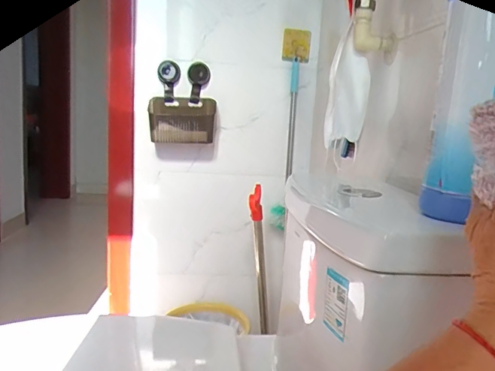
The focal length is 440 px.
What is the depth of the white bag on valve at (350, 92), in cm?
74.4
